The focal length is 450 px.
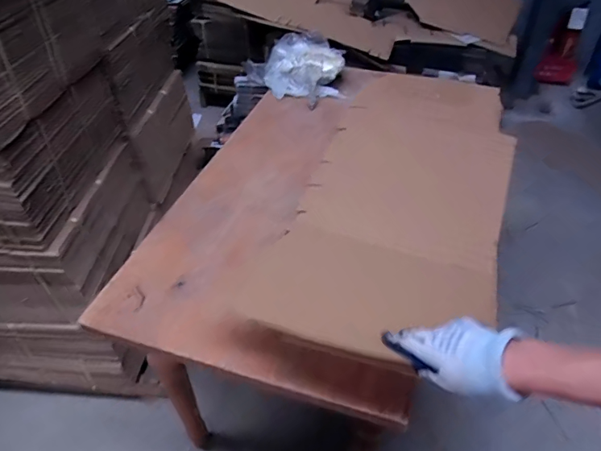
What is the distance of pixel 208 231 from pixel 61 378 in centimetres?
81.7

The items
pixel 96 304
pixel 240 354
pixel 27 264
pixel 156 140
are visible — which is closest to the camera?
pixel 240 354

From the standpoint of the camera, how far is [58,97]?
104.3cm

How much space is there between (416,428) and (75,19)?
4.793 ft

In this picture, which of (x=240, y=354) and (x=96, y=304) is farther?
(x=96, y=304)

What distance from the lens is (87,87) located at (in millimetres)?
1172

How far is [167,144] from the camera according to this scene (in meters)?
1.67

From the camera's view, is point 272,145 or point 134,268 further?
point 272,145

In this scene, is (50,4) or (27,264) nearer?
(50,4)

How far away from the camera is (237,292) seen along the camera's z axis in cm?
87.8

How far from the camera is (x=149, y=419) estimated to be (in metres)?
1.42

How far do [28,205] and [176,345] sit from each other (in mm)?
496

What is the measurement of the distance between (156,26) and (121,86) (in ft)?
1.11

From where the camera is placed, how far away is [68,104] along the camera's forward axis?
1091 mm

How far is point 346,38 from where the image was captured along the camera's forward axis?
2410 millimetres

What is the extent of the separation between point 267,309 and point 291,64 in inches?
32.83

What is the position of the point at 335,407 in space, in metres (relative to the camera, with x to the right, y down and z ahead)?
(0.054, 0.282, 0.702)

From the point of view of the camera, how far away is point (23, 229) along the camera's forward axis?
1019 millimetres

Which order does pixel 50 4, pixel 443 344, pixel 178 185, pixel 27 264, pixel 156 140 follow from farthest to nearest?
pixel 178 185
pixel 156 140
pixel 27 264
pixel 50 4
pixel 443 344

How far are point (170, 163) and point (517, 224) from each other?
1516mm

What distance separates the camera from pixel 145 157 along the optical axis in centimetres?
153.4

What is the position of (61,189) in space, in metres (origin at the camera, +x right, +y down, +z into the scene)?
(-0.579, -0.087, 1.096)

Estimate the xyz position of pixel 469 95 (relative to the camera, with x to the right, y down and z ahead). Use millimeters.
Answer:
(462, -356, 1236)
